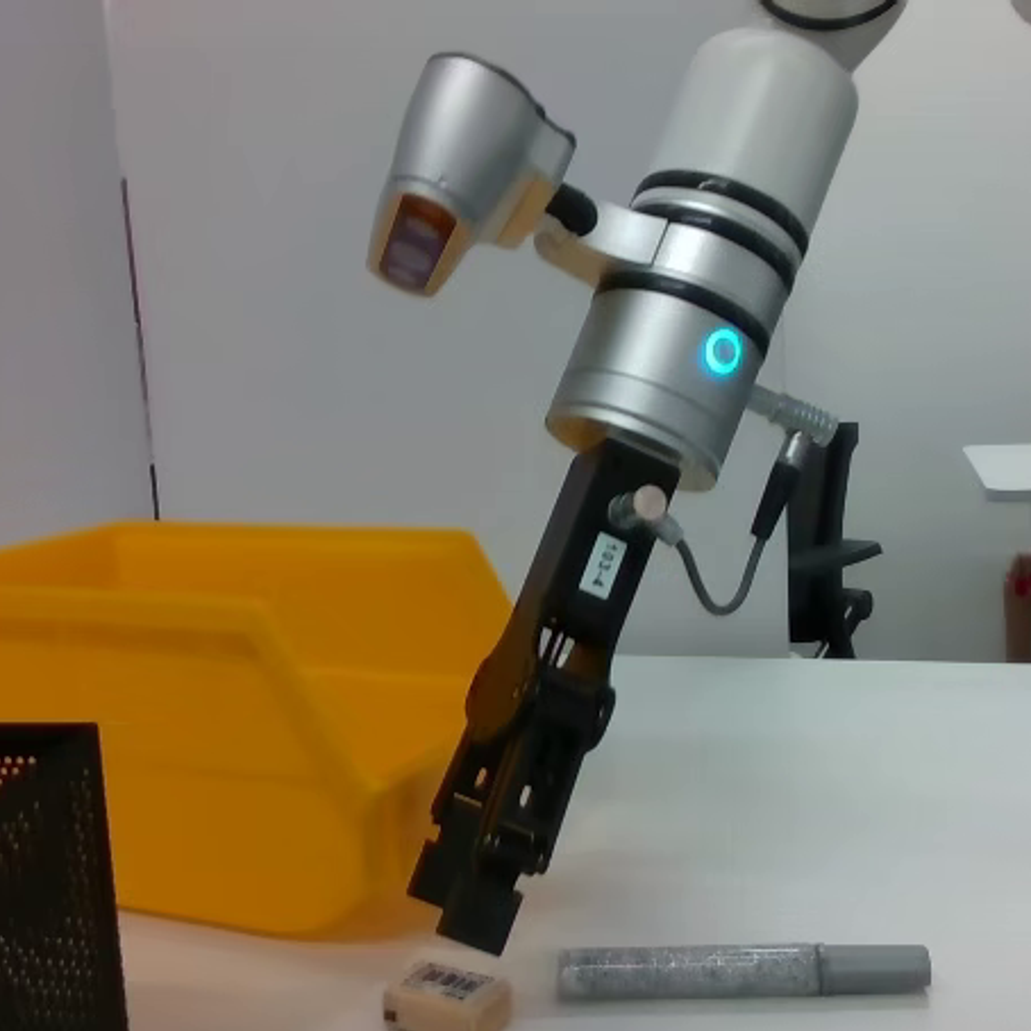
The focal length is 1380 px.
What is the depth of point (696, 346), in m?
0.378
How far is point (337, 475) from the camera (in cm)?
86.7
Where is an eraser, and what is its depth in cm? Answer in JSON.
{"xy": [443, 1000], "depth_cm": 39.9}
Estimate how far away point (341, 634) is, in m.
0.574
